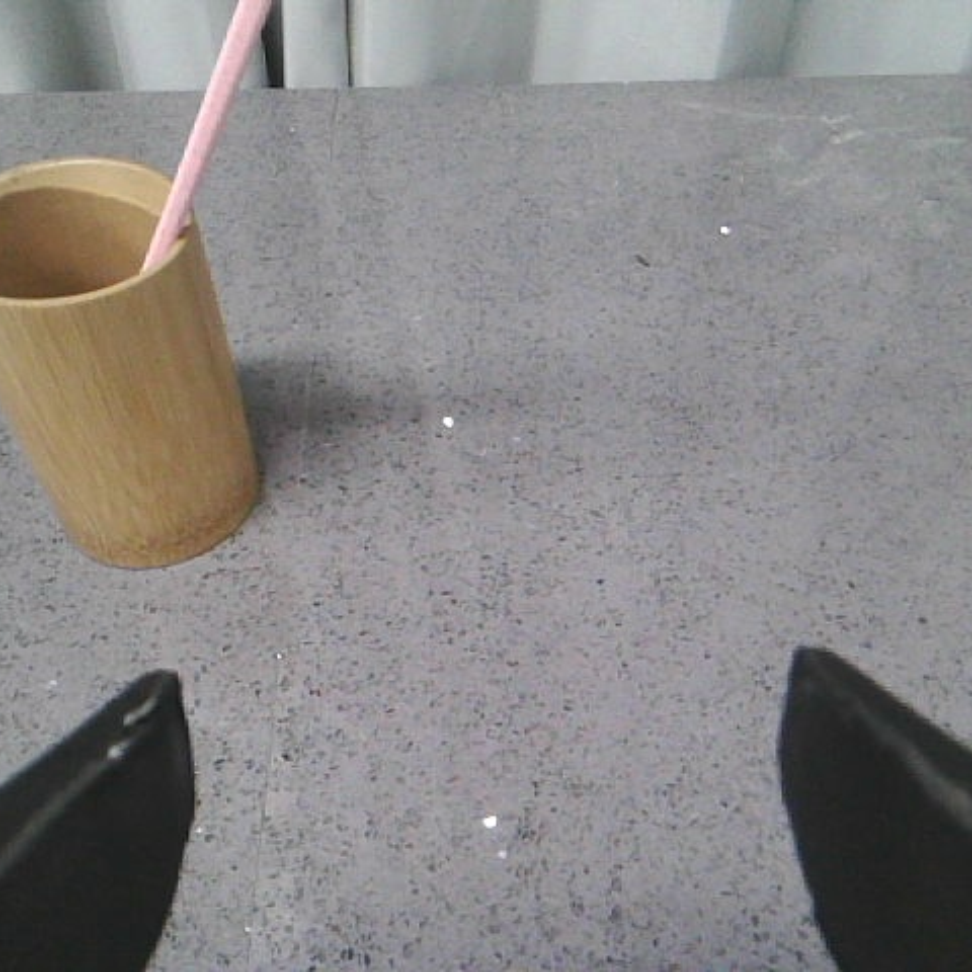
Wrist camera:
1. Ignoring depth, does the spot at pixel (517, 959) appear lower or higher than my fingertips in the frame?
lower
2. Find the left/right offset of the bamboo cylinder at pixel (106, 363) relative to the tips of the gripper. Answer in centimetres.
11.8cm to the left
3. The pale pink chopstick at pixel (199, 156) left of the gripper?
yep
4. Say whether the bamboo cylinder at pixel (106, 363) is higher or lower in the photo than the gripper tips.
higher
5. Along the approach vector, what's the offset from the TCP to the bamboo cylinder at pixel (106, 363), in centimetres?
19.8cm
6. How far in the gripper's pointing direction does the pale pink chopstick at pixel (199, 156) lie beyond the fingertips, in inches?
7.9in
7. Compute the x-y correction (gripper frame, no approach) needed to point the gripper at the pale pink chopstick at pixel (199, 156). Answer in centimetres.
8.5cm to the left, 5.2cm up
